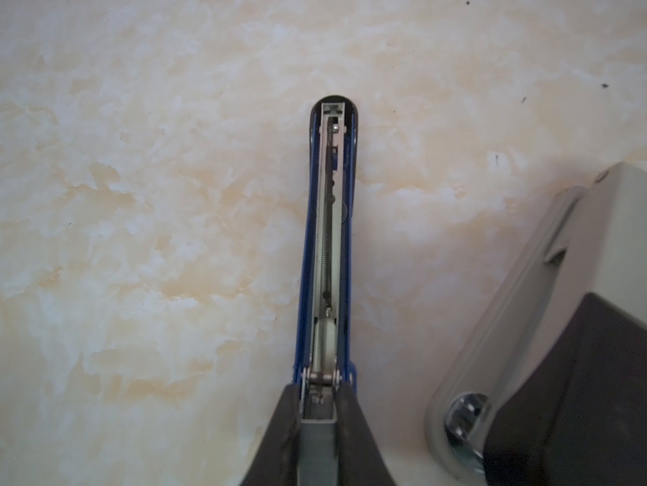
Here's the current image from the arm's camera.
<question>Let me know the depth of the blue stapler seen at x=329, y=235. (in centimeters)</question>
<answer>13.5</answer>
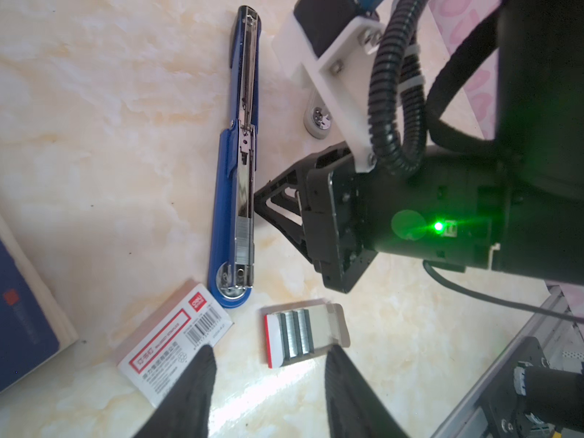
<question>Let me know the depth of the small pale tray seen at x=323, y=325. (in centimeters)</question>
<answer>24.2</answer>
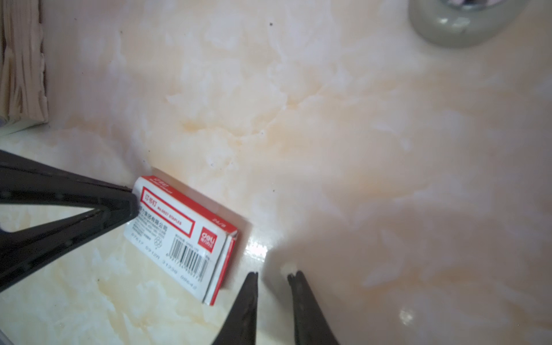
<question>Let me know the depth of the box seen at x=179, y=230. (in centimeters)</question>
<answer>10.5</answer>
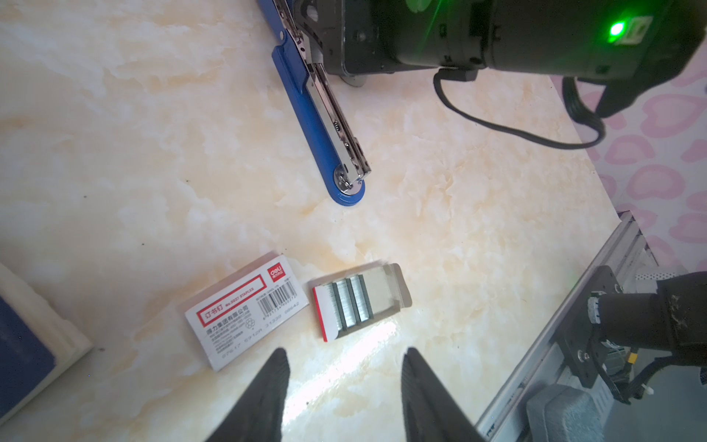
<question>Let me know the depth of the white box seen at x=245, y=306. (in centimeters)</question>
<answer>16.4</answer>
